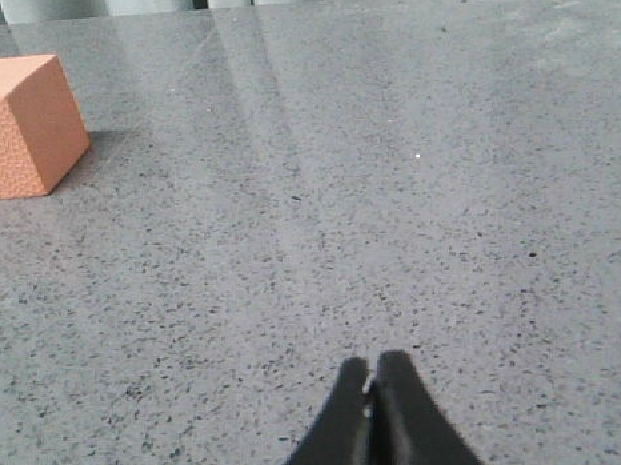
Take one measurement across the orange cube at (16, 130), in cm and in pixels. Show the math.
Actual span ~ 8.2 cm
Edges: (11, 57), (22, 196)
Apparent span = sqrt((22 - 11)**2 + (196 - 57)**2) = 139 px
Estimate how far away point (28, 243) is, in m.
0.33
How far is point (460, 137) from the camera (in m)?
0.38
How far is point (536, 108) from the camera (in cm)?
40.2
